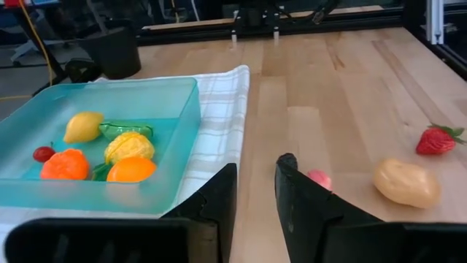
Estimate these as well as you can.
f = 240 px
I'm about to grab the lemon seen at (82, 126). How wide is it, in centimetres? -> 4.4 cm
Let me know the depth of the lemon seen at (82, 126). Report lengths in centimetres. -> 33.9 cm
